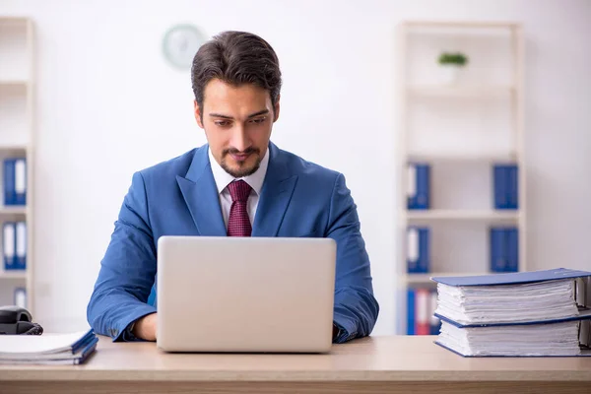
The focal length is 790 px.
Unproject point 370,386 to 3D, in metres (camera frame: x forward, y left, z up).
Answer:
(1.46, -0.14, -0.35)

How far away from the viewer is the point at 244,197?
7.04ft

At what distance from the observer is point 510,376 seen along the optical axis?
4.66 feet

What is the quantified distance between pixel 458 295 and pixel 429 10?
11.7ft

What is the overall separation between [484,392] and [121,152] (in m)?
3.63

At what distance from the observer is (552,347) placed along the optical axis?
5.24 feet

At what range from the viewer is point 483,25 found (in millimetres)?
4707

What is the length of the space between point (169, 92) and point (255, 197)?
2777 millimetres

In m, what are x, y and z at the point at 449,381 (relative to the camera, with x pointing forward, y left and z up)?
(1.46, -0.29, -0.34)

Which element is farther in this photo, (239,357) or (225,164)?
(225,164)

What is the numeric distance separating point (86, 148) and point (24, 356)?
11.4ft

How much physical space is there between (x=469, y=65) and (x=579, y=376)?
148 inches

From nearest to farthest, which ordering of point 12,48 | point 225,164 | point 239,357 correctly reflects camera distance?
point 239,357, point 225,164, point 12,48

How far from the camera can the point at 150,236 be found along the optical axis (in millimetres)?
2141

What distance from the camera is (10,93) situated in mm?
4719

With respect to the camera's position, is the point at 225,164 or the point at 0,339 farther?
the point at 225,164

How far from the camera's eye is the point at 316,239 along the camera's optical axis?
148 centimetres

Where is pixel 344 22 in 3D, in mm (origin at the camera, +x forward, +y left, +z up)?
(4855, -300, 1077)

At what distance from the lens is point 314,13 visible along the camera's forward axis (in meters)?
4.83

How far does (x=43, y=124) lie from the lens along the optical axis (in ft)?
15.6

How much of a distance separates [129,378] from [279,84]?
3.29 ft

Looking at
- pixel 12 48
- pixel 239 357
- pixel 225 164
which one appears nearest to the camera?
pixel 239 357

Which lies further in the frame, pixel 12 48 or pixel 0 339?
pixel 12 48
